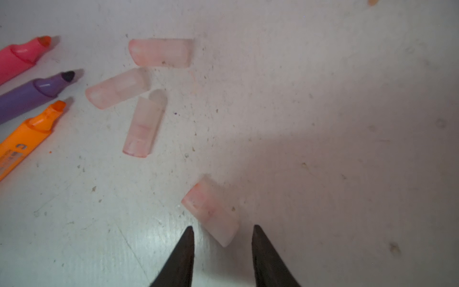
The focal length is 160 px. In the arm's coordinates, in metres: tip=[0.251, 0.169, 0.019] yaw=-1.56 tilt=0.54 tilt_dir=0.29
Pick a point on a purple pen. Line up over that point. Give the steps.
Purple pen: at (39, 91)
Going straight down, the gripper lands at: (220, 228)
Gap right in the picture ≈ -0.129 m
Gap up in the picture ≈ 0.086 m
Picture right, in the arm's axes = (cos(yaw), sin(yaw)) = (cos(-1.56), sin(-1.56)) = (0.011, -1.000)
Picture up, in the arm's axes = (-sin(yaw), cos(yaw)) = (1.000, 0.011)
Move = gap right × picture right + gap up × picture up = -0.129 × (0.011, -1.000) + 0.086 × (1.000, 0.011) = (0.085, 0.130) m
Goal = tip + move = (0.251, 0.169) + (0.085, 0.130) = (0.336, 0.299) m
Length of the move = √(0.085² + 0.130²) = 0.155 m
Lined up to begin with (within 0.02 m)? 0.155 ≥ 0.02, so no
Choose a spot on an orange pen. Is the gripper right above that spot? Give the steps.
Orange pen: at (34, 129)
Going straight down, the gripper lands at: (220, 228)
Gap right in the picture ≈ -0.131 m
Gap up in the picture ≈ 0.060 m
Picture right, in the arm's axes = (cos(yaw), sin(yaw)) = (cos(-1.56), sin(-1.56)) = (0.011, -1.000)
Picture up, in the arm's axes = (-sin(yaw), cos(yaw)) = (1.000, 0.011)
Move = gap right × picture right + gap up × picture up = -0.131 × (0.011, -1.000) + 0.060 × (1.000, 0.011) = (0.059, 0.132) m
Goal = tip + move = (0.251, 0.169) + (0.059, 0.132) = (0.310, 0.301) m
Length of the move = √(0.059² + 0.132²) = 0.145 m
Lined up (within 0.02 m)? 0.145 ≥ 0.02, so no
